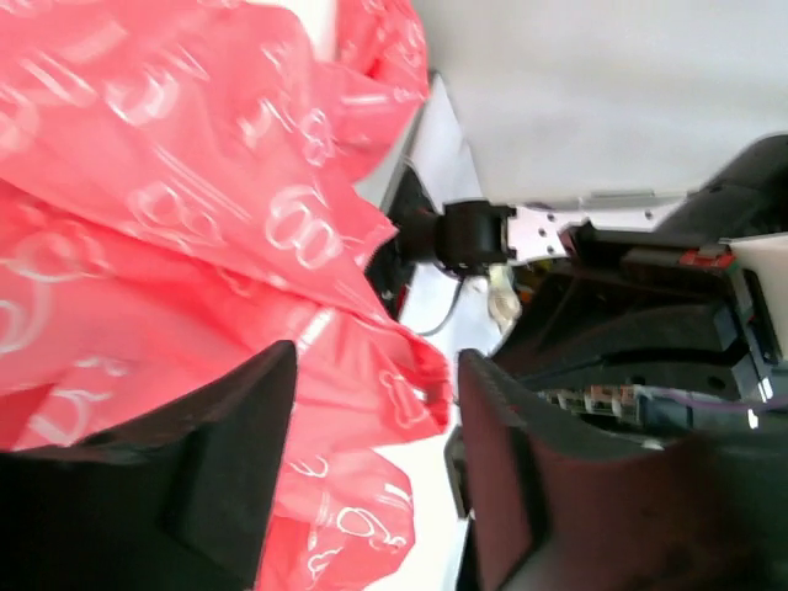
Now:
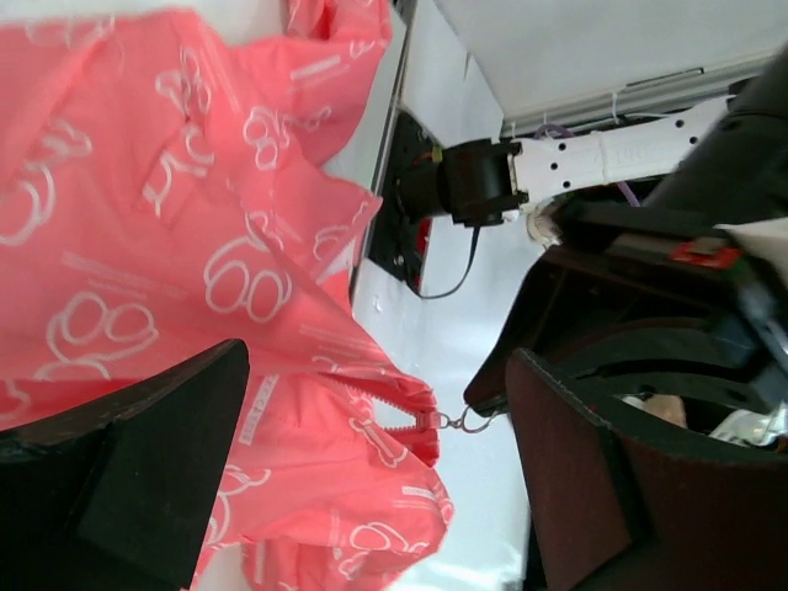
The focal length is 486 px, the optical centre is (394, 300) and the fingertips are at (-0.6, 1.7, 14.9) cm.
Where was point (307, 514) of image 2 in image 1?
[301, 485]
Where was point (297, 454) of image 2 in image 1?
[329, 393]
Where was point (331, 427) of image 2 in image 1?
[363, 377]
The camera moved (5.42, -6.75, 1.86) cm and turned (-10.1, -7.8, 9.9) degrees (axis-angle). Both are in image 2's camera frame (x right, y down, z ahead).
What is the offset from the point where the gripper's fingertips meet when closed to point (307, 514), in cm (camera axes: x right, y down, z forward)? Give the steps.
In image 1: (301, 485)
Lens distortion: small
Without the rotation = (301, 485) rotated by (10.1, 7.8, -9.9) degrees = (395, 398)
Shift in y = 398 - 514 = -116 px
Pixels from centre = 398 - 300 = 98 px
Depth = (focal length * move down - pixels from centre * move ahead) / shift = (486 * (-6.75) - 98 * 1.86) / (-116) = (-3280.5 - 182.28) / (-116) = -3462.78 / (-116) = 29.9 cm
Right of the camera = (x - centre x) * depth / focal length = (307 - 394) * 29.9 / 486 = -5.4 cm
Down from the camera = (y - centre y) * depth / focal length = (514 - 300) * 29.9 / 486 = 13.2 cm
Offset = (right, down, depth) - fingertips = (-5.4, 13.2, 29.9) - (-0.6, 1.7, 14.9) = (-4.8, 11.5, 15.0) cm
Between the fingers? no
